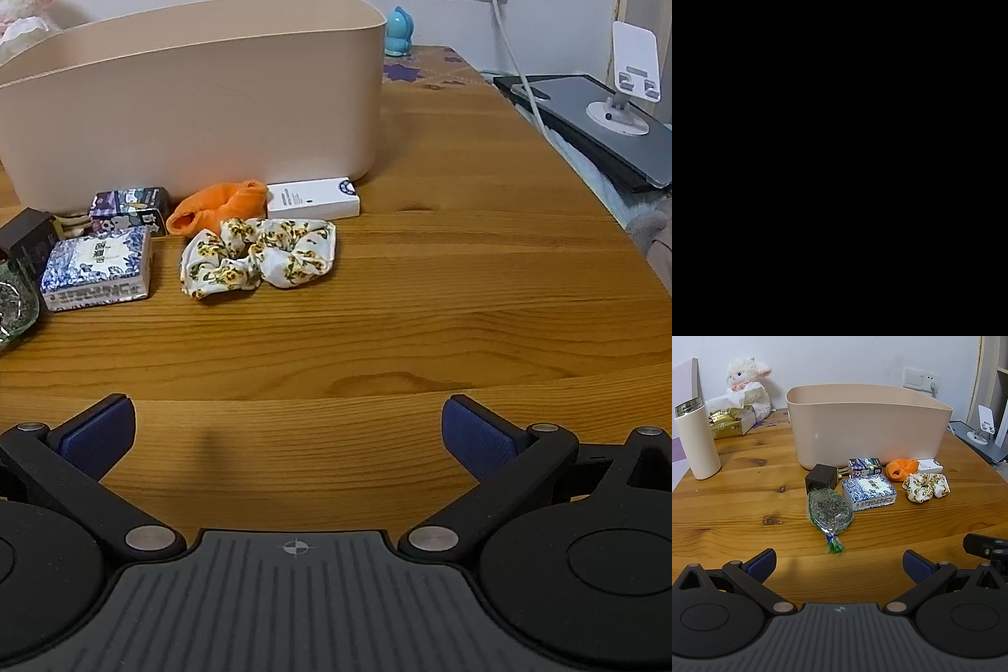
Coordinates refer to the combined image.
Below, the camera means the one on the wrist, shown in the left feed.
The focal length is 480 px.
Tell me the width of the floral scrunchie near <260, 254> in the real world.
About 38 mm.
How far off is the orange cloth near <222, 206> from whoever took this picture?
About 292 mm.
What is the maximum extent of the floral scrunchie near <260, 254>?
About 87 mm.
